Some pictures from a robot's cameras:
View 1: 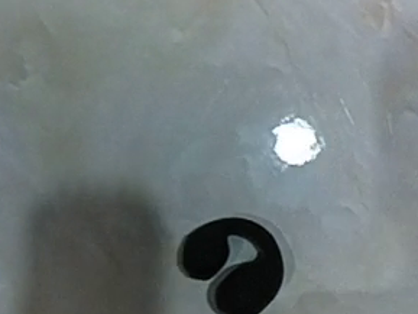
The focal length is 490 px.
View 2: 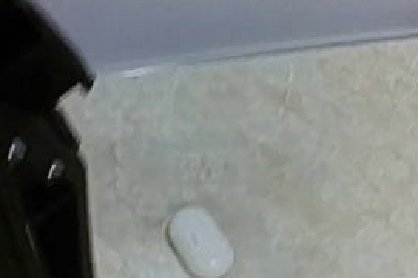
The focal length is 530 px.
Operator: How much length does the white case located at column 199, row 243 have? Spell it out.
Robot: Six centimetres.
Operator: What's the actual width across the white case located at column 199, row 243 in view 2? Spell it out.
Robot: Four centimetres.
